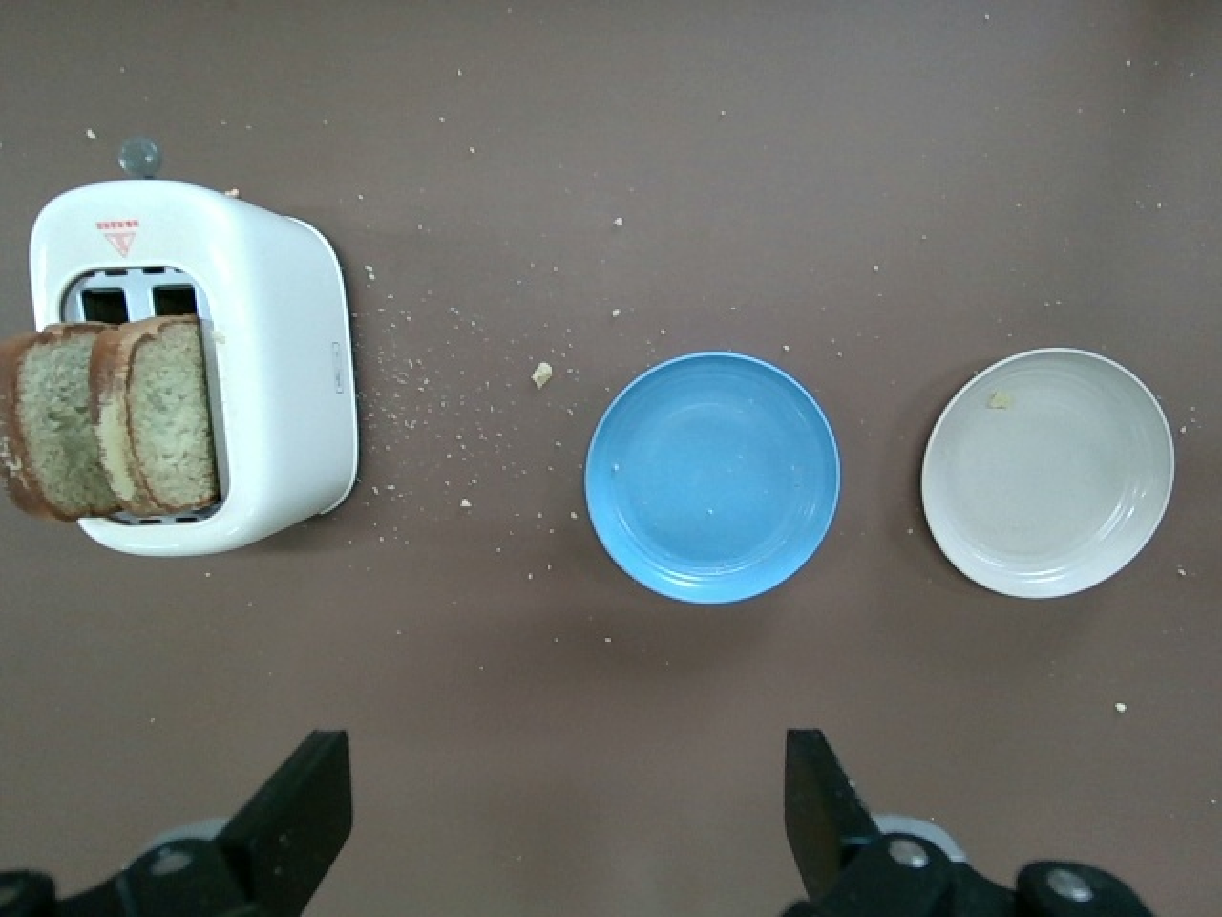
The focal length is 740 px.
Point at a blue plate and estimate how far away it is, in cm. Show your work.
Location: (711, 463)
Edges: (587, 478), (839, 478)
Size in pixels = 839 − 587 = 252 px
Real size ≈ 19.4 cm
Distance from the camera = focal length × real size ÷ size in pixels = 740 × 19.4 ÷ 252 = 57.0 cm
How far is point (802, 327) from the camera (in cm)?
57.7
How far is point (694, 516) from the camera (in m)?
0.594
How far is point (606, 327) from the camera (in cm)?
57.8
